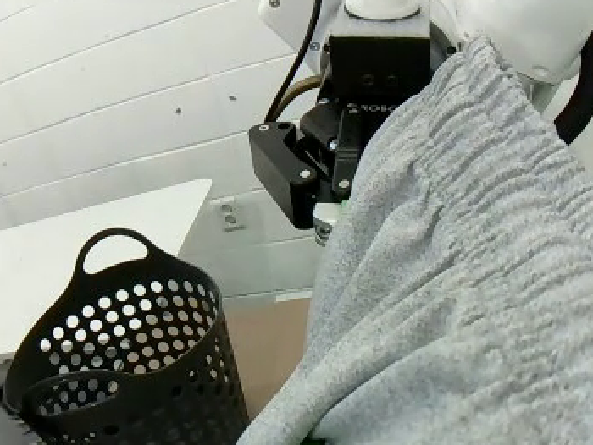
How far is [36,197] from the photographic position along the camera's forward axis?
191.7 centimetres

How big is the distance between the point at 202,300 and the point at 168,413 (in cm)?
12.9

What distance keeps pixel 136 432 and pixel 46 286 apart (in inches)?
29.10

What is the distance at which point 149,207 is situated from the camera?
1333mm

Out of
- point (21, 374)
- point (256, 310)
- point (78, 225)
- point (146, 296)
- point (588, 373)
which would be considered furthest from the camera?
point (78, 225)

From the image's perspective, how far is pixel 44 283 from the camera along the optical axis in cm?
116.9

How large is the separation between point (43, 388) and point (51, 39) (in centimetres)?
140.8

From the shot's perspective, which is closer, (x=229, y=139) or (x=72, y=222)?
(x=72, y=222)

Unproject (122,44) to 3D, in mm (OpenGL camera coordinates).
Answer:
(-482, 516, -1654)

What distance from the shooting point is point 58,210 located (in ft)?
6.349

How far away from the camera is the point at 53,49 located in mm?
1672

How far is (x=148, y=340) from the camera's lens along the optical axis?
27.61 inches

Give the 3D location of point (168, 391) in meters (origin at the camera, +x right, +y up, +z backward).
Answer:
(-0.111, -0.148, -0.516)

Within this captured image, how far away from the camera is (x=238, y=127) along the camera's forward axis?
1735 millimetres

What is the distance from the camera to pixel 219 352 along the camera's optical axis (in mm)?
561

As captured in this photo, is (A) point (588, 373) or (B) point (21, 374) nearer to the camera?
(A) point (588, 373)

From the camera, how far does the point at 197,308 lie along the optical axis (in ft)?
2.121

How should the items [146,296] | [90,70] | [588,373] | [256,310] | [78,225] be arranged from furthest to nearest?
[90,70]
[78,225]
[256,310]
[146,296]
[588,373]

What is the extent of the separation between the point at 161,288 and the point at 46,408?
19.5 centimetres

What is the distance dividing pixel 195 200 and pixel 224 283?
76.5 centimetres

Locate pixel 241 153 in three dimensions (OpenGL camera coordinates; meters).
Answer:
(-0.157, 0.203, -1.769)

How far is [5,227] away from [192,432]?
5.655 feet
